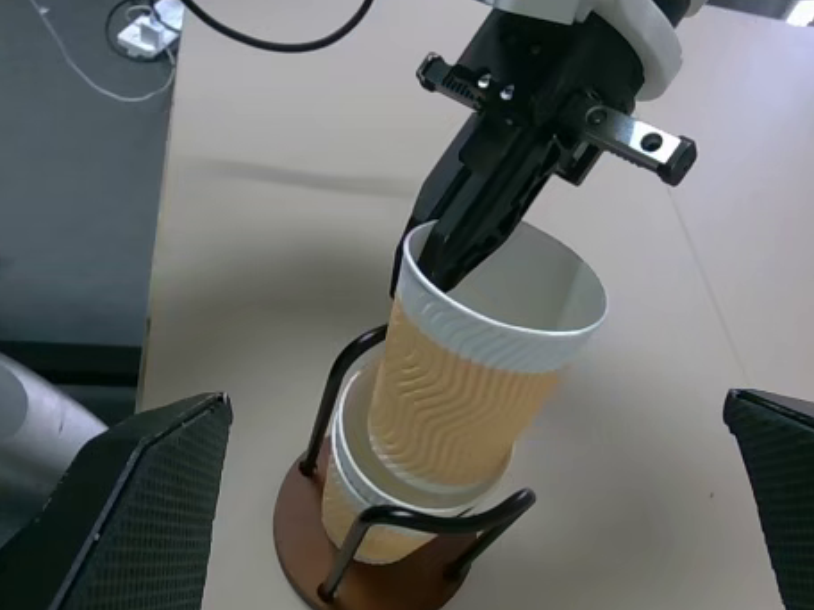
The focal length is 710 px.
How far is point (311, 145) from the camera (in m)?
0.489
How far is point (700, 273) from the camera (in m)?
0.516
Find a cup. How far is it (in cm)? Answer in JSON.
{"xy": [475, 354], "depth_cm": 21.5}
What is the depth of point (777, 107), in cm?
67.7
